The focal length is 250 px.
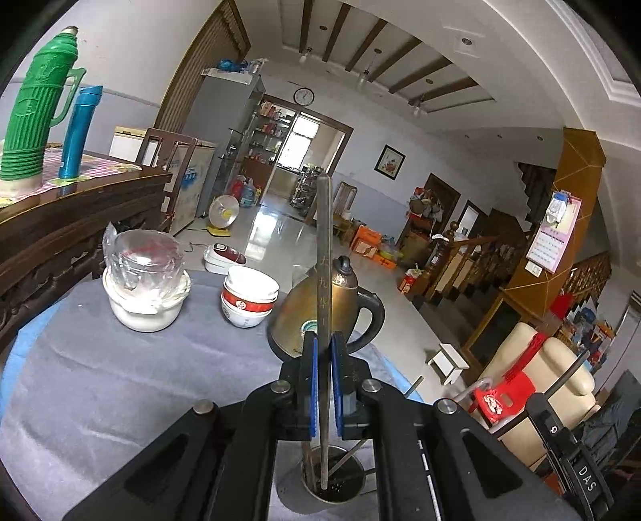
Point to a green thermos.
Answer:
(35, 108)

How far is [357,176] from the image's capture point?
4.309m

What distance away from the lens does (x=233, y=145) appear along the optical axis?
255.6cm

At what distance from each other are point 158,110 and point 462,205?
18.582 feet

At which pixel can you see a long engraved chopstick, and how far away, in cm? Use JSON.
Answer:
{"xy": [324, 256], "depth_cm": 10.1}

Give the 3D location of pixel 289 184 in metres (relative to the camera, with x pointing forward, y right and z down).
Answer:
(4.559, -0.602, -1.773)

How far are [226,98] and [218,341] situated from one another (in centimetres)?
270.4

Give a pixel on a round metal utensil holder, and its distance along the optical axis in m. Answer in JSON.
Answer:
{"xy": [333, 479], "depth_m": 0.221}

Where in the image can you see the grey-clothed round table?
[119, 380]

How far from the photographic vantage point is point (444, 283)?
2977 millimetres

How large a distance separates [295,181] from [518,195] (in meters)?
4.894

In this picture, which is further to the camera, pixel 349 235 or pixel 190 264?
pixel 349 235

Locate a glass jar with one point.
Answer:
[146,276]

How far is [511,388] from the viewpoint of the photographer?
114.8cm

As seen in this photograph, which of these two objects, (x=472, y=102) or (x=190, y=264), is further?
(x=472, y=102)

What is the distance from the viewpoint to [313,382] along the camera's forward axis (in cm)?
8.3

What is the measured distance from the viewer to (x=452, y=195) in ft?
15.129

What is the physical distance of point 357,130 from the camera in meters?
3.925

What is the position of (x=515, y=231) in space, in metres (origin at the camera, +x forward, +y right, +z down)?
(3.873, 4.070, -0.898)

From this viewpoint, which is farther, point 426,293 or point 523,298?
point 426,293

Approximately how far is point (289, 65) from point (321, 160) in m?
2.045

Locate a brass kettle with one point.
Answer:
[311, 317]

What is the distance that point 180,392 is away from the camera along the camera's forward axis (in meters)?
0.306
